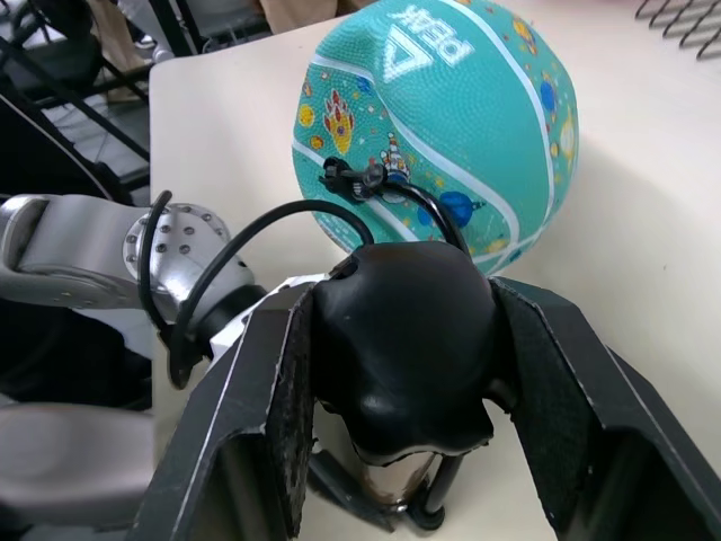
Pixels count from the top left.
Tell me how far into the scene the point at x=426, y=256 sits, measured from the camera. Give it in mm. Roughly is fine. about 91 millimetres
The small black fitting at pixel x=344, y=178 or the black handle at pixel x=400, y=337: which one is nearer the camera? the black handle
Given the point at x=334, y=494 and the point at x=450, y=450, return the one closer to the camera. the point at x=450, y=450
